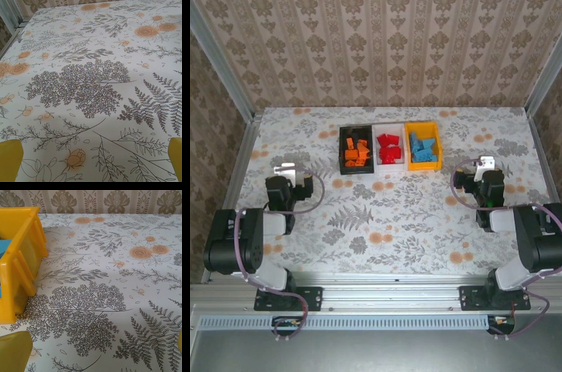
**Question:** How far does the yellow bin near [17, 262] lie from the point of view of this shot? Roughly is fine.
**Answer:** It's 17 cm away.

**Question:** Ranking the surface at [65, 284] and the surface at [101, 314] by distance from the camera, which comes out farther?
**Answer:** I think the surface at [65, 284].

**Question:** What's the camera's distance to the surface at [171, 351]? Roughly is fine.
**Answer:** 16 cm from the camera.

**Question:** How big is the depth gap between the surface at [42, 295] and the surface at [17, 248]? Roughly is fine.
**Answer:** I'd say 5 cm.

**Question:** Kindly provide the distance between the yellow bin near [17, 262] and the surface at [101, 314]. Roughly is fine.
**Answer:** Somewhere around 12 cm.

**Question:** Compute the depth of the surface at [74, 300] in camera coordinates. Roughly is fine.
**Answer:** That's 21 cm.

